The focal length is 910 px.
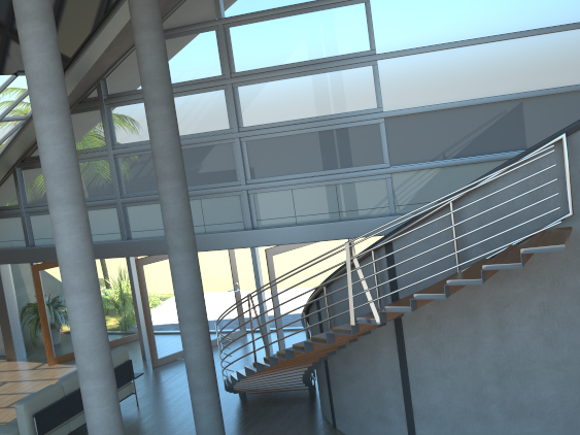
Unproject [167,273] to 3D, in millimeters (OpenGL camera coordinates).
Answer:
(-2203, -1009, -16321)

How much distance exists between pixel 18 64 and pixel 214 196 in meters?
3.99

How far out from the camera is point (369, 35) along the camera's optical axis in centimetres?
1439

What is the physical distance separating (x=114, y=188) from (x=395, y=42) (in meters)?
5.64

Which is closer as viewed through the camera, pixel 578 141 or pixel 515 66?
pixel 578 141

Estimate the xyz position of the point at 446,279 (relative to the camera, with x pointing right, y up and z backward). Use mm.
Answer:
(1513, -605, -8868)

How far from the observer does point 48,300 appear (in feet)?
56.7

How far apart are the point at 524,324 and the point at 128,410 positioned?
6876 mm

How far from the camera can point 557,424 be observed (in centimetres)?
916

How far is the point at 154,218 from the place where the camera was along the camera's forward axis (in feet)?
53.1

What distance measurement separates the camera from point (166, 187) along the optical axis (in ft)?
37.4

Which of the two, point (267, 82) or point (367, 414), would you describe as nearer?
point (367, 414)

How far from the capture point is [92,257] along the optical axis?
9.43 metres

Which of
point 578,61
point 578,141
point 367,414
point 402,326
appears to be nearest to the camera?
point 578,141

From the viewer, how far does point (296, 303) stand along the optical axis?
1538 centimetres

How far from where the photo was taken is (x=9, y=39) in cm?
1249

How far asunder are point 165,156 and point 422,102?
15.7 ft

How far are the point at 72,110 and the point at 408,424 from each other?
9.31 metres

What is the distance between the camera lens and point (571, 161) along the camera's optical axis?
875 centimetres

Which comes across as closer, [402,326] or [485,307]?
[485,307]

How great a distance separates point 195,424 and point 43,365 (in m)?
6.58

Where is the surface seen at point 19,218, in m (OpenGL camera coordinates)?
(-5.30, -0.01, -17.74)

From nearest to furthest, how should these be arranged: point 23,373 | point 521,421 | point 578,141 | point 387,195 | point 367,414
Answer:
1. point 578,141
2. point 521,421
3. point 367,414
4. point 387,195
5. point 23,373
